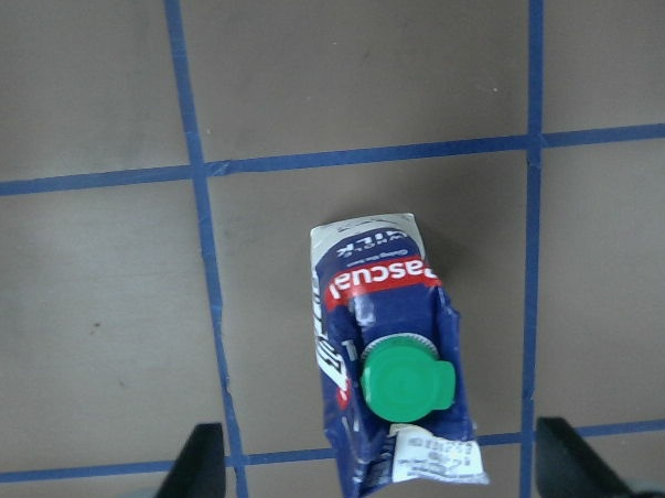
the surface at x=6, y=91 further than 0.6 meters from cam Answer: No.
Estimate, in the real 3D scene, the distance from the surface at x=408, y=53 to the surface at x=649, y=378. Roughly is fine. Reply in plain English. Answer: 0.32 meters
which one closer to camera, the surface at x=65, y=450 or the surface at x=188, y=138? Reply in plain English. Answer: The surface at x=188, y=138 is closer to the camera.
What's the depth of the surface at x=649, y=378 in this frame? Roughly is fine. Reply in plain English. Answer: Estimated at 0.41 meters.
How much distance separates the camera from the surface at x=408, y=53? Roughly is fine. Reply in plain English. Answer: Somewhere near 0.34 meters.
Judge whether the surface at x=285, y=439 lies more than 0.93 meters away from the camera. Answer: No.
